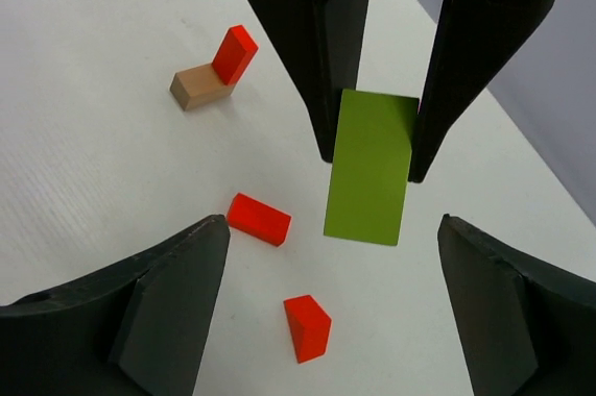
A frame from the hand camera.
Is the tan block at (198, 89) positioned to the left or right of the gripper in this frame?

left

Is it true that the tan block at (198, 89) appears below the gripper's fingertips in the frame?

no

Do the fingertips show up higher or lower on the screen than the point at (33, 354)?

higher

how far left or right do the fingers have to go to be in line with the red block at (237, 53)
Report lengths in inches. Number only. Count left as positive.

+3.0

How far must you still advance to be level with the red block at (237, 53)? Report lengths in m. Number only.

0.200

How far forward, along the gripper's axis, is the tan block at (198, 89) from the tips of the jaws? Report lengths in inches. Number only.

7.5

